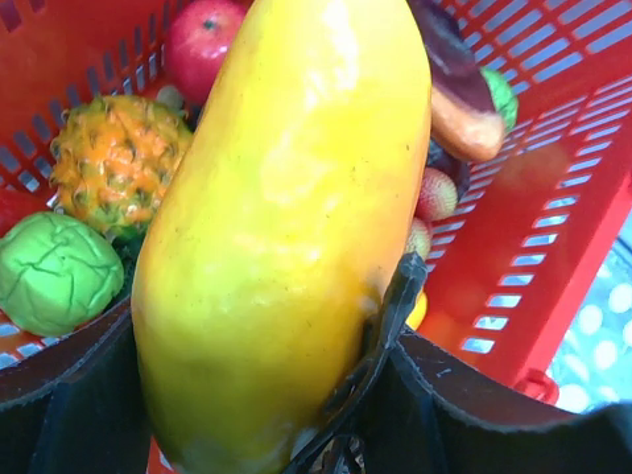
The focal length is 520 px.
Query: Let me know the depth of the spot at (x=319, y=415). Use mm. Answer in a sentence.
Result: Along the camera's viewing axis, the spot at (x=319, y=415) is 105 millimetres out.
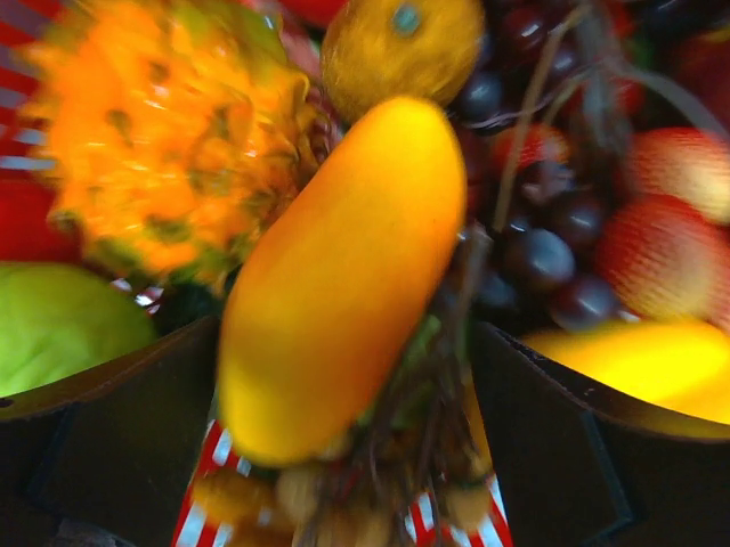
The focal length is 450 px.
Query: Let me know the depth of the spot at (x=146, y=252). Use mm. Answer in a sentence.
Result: Along the camera's viewing axis, the spot at (x=146, y=252) is 143 millimetres out.
